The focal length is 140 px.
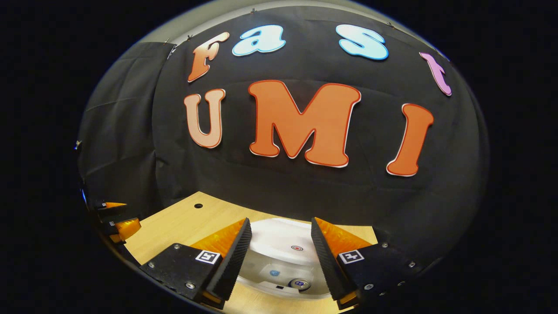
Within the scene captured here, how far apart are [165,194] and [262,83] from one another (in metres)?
0.88

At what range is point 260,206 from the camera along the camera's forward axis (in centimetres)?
64.5

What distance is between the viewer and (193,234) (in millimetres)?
437

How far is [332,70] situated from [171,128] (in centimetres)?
82.4

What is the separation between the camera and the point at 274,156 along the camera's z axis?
488 millimetres

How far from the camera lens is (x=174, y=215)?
52.1cm

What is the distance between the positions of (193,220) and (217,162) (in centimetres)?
35.9

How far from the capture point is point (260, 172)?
0.55 meters

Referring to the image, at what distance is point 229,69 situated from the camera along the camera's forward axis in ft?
1.30

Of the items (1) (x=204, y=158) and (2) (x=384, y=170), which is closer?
(2) (x=384, y=170)

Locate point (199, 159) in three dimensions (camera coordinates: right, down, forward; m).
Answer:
(-0.426, -0.007, 0.652)

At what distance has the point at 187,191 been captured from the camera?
75.5 centimetres

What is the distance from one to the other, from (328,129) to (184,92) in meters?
0.71

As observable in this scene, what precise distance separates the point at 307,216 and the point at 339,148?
0.38m

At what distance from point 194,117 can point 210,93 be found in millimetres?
169

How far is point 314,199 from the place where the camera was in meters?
0.53

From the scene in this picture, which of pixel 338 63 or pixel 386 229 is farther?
pixel 386 229

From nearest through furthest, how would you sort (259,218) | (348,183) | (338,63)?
1. (338,63)
2. (348,183)
3. (259,218)

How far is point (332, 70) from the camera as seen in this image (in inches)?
12.50

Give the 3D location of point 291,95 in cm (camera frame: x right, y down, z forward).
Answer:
(3.6, -22.5, 38.4)

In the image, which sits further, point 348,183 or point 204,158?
point 204,158

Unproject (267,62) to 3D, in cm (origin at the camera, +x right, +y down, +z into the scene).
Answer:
(-4.3, -37.5, 35.6)

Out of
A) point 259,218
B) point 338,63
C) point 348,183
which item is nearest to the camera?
point 338,63
